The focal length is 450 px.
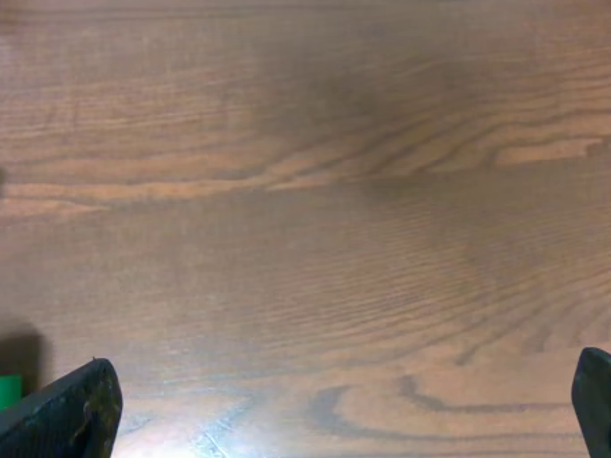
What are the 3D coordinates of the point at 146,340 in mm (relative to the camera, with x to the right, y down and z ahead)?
(-132, 93, 385)

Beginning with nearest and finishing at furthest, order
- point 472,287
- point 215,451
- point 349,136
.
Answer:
point 215,451, point 472,287, point 349,136

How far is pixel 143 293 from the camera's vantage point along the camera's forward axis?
394 mm

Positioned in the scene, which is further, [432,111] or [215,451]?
[432,111]

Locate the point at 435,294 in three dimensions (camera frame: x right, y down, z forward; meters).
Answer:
(0.116, 0.059, 0.395)

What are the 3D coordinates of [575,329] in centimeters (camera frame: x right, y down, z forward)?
(24.4, 9.1, 38.8)

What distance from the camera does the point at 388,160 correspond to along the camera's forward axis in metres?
0.42

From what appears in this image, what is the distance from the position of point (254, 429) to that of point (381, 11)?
0.42 meters

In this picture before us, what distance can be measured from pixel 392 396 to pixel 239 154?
0.25 m

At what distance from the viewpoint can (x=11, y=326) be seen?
0.39 metres

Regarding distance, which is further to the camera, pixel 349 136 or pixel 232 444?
pixel 349 136

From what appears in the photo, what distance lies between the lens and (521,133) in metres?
0.43

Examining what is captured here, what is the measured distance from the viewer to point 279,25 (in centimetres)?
45.7

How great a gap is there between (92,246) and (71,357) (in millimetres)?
93

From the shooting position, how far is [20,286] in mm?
394

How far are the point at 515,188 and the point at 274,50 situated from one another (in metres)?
0.27

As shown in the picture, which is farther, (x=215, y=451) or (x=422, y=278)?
(x=422, y=278)

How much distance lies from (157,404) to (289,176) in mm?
223

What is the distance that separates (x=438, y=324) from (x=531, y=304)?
0.09m

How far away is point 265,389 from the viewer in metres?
0.38

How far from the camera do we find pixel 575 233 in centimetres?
40.9

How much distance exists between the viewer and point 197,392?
376 millimetres

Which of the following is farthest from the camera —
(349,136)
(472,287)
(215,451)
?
(349,136)
